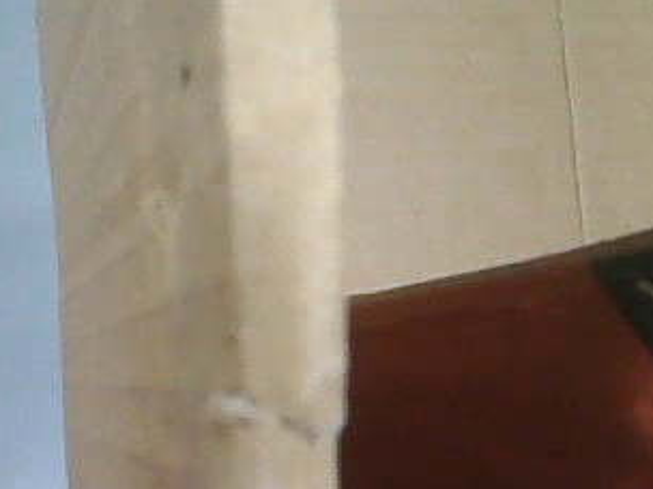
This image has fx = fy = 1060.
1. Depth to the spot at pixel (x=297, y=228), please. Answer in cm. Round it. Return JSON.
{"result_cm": 8}
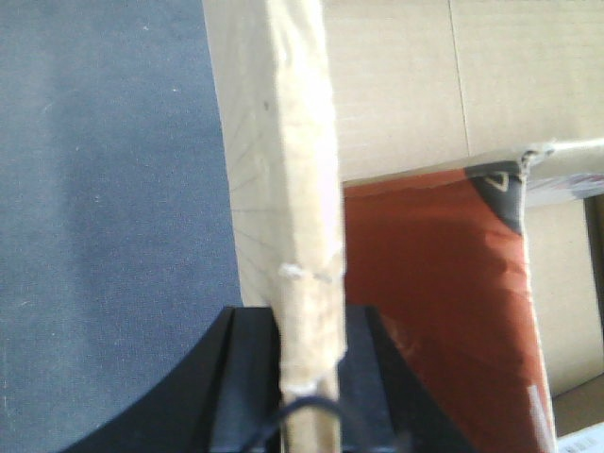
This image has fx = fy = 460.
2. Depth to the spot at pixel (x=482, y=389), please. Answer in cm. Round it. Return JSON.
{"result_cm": 16}
